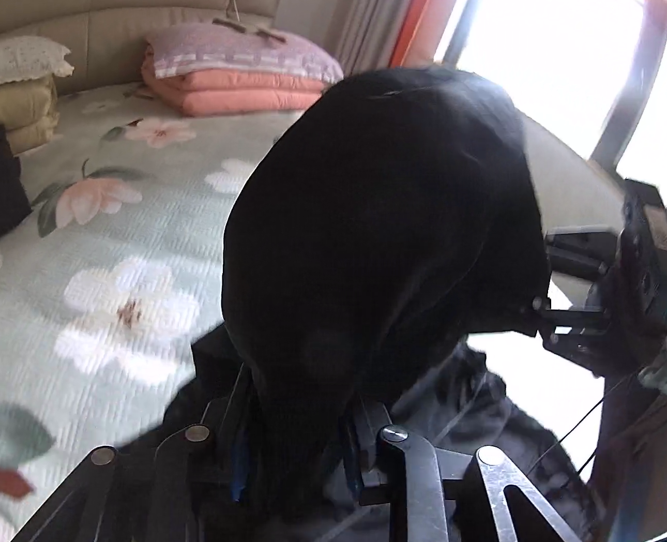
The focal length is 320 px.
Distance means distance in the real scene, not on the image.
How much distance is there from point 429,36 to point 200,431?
1893 mm

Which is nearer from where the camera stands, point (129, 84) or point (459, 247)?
point (459, 247)

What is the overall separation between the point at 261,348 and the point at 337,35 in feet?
6.344

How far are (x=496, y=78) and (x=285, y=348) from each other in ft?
6.011

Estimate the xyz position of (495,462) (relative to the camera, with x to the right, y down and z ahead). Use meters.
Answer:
(0.043, 0.048, 0.064)

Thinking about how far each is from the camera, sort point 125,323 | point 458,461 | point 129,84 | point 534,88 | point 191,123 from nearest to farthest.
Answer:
point 458,461
point 125,323
point 191,123
point 129,84
point 534,88

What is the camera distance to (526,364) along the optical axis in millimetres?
509

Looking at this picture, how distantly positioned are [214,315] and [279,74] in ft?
2.910

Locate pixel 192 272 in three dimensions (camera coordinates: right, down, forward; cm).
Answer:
(-19.2, 0.1, 41.1)

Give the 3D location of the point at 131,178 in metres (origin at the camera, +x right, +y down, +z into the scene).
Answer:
(-0.383, -0.187, 0.513)

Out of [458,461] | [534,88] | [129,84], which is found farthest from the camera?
[534,88]

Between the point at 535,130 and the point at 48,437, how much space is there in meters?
1.864

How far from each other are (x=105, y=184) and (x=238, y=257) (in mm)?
581

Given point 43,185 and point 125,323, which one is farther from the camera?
point 43,185

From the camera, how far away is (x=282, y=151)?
85 millimetres

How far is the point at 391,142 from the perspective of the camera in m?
0.076

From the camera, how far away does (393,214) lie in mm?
78

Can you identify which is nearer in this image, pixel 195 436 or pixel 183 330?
pixel 195 436

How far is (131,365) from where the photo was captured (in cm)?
28.8

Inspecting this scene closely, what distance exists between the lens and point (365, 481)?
0.067 metres

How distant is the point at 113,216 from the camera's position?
1.409 ft

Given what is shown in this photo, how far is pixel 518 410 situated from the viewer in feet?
1.094

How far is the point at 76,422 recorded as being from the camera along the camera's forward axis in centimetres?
21.6
